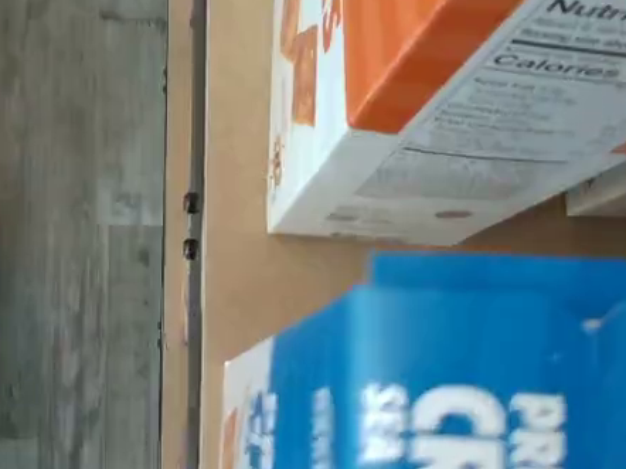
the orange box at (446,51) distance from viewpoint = 14.8 centimeters
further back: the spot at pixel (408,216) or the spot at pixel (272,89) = the spot at pixel (272,89)
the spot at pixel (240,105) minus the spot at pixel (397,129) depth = 13.5 centimeters
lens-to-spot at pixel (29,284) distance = 99.1 centimeters
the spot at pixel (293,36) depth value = 26.6 centimeters
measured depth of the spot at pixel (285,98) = 28.0 centimeters
